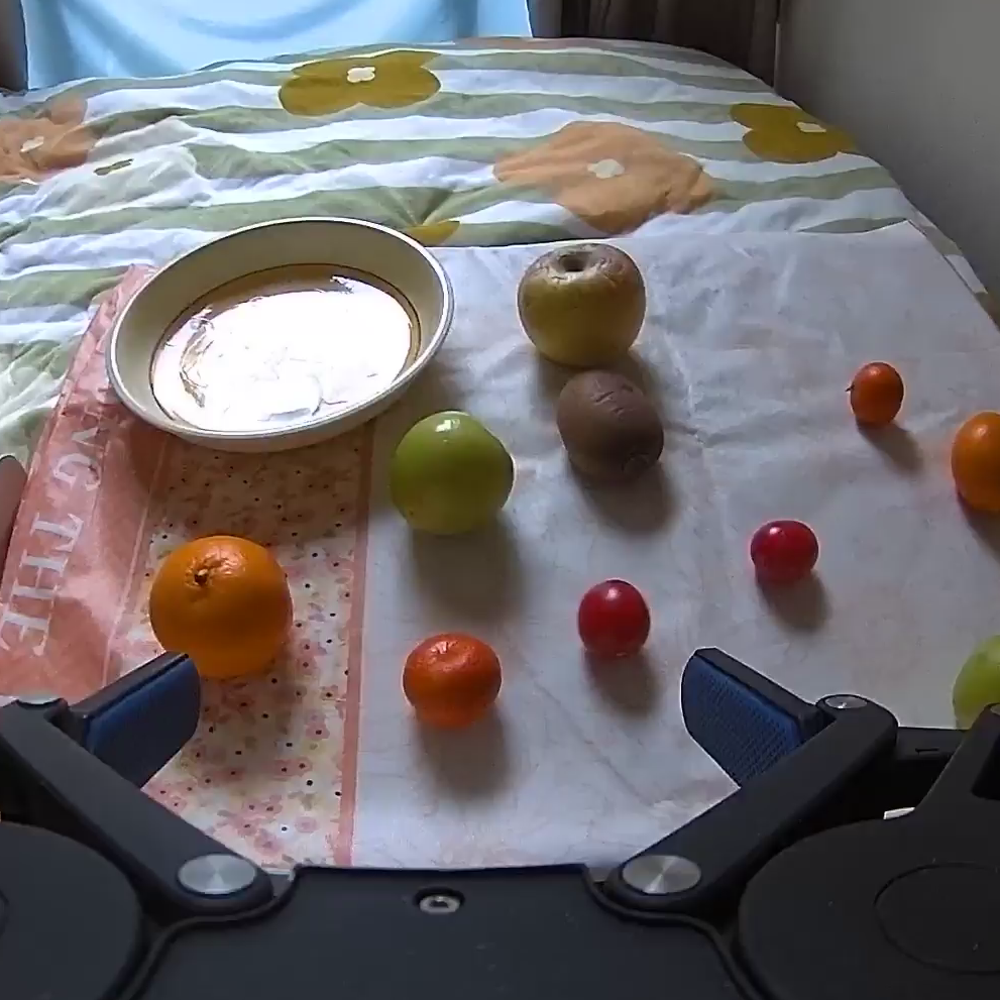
> Which one, the green apple at <452, 470> or the pink patterned strip at <253, 514>, is not the leftmost of the two?
the green apple
> The empty cream bowl at <278, 331> sits toward which compass direction, east or west, if this photo was taken with the camera level and looking north?
west
> A scanner reads this picture one horizontal line at a time, beginning with the top line. Which of the yellowish apple at <583, 304> or the small mandarin at <452, 680> does it reach first?
the yellowish apple
> Cropping away the upper part of the picture bit by bit, which of the pink patterned strip at <253, 514> or the small mandarin at <452, 680> is the last to remain?
the small mandarin
> Listing the kiwi at <610, 425> and the pink patterned strip at <253, 514> by position from left to right, someone accidentally reversed the order. Which ended up last, the pink patterned strip at <253, 514> or the kiwi at <610, 425>?
the pink patterned strip
> Sweeping a ruler's edge bottom-to-top across the picture, which object does it meet first, the yellowish apple at <583, 304> or the large orange at <221, 604>?
the large orange
